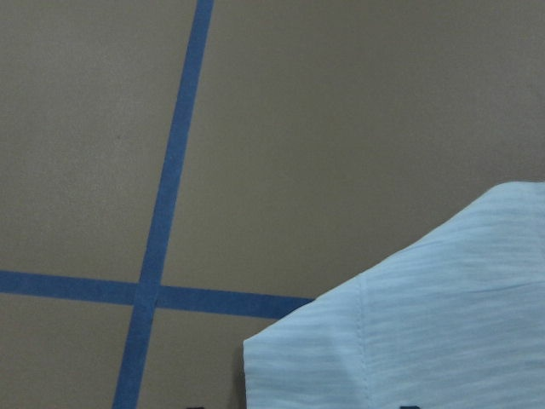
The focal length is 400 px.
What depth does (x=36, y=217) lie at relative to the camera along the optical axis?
0.194m

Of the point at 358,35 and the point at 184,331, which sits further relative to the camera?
the point at 358,35

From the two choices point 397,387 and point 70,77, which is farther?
point 70,77

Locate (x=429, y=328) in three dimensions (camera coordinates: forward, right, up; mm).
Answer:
(160, 63, -49)

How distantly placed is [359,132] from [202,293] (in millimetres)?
110

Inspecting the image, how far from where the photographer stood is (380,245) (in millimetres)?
180

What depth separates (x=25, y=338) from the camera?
0.174 metres

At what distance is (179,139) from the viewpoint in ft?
0.672

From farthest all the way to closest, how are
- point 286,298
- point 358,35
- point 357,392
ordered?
point 358,35, point 286,298, point 357,392

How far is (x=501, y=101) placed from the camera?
20.2 centimetres

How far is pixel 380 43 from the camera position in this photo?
0.719 ft

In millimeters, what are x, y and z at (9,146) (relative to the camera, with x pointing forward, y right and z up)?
(209, -139, 32)

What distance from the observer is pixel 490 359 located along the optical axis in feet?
0.511

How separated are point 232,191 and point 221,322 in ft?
0.202

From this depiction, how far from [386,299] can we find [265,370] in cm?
5.7

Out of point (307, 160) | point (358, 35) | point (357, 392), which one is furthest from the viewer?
point (358, 35)

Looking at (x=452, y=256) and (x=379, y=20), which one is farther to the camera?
(x=379, y=20)

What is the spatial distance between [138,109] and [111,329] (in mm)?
113

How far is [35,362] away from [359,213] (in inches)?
6.21

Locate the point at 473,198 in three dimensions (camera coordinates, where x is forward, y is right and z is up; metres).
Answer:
(0.185, 0.094, 0.004)

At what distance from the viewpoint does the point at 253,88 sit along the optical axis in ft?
0.700

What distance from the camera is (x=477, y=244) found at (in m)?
0.171
